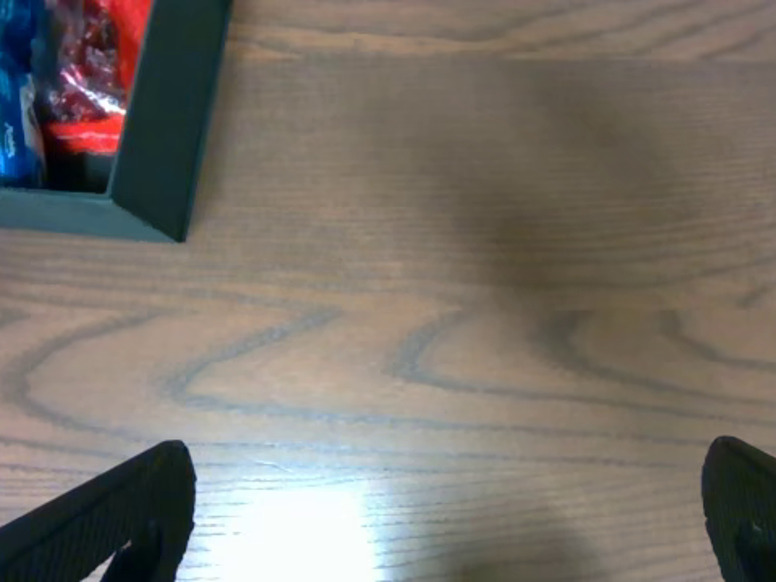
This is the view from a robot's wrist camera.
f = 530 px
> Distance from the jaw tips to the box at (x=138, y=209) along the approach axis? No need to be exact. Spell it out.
one hundred ninety-nine millimetres
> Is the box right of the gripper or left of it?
left
